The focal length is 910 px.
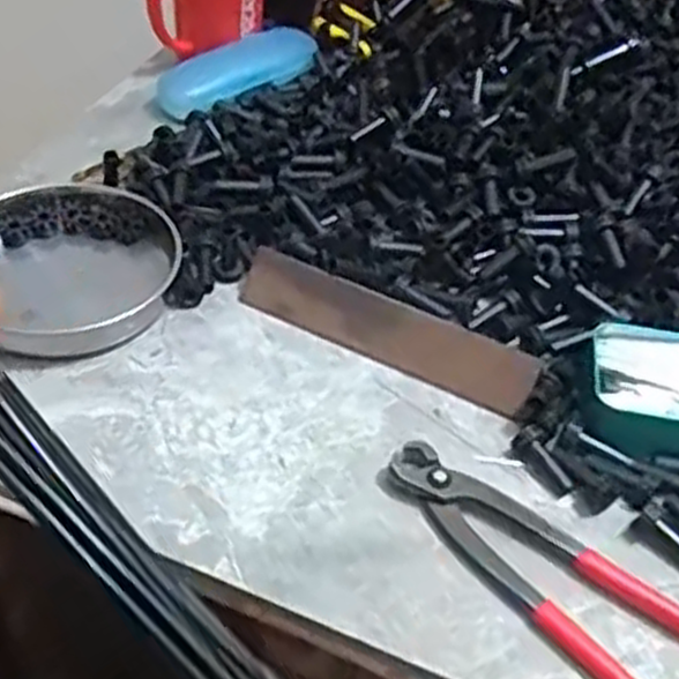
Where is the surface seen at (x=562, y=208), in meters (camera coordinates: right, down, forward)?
(0.147, -0.087, 0.606)

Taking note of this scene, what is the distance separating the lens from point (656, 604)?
0.432m

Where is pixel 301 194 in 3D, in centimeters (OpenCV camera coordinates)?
(-2.6, -10.0, 62.1)

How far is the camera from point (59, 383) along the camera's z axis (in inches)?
20.09

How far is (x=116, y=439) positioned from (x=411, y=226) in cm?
24.7

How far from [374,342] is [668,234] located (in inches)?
7.98

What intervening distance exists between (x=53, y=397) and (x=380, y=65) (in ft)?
1.396

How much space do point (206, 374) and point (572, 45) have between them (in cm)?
41.4

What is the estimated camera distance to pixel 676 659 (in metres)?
0.420

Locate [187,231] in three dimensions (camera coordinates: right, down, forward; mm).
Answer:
(-101, -72, 598)

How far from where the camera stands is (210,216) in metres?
0.607

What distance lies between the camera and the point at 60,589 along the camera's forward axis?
0.917m

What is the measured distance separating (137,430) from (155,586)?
0.613 ft

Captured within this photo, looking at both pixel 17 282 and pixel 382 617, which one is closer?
pixel 382 617

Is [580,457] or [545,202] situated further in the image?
[545,202]

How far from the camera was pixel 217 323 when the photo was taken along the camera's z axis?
551 mm

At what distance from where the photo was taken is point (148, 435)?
486 mm

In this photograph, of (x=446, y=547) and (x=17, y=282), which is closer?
(x=446, y=547)

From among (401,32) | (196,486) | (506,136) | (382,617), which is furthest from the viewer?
(401,32)

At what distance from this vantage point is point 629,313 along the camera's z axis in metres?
0.556

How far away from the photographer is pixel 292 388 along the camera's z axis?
1.708ft

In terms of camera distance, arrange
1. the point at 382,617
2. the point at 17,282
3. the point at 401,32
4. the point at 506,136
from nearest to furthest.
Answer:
the point at 382,617 → the point at 17,282 → the point at 506,136 → the point at 401,32

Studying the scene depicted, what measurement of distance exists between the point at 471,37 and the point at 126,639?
26.51 inches
